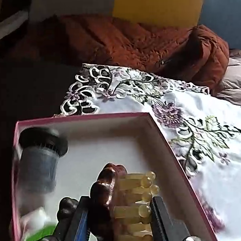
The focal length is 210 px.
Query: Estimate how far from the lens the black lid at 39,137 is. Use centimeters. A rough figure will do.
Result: 20 centimeters
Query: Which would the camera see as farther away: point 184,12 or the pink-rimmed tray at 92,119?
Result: point 184,12
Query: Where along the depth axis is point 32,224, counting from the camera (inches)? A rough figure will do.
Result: 6 inches
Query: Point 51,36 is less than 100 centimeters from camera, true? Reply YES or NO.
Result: YES
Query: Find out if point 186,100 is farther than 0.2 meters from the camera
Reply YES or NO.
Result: YES
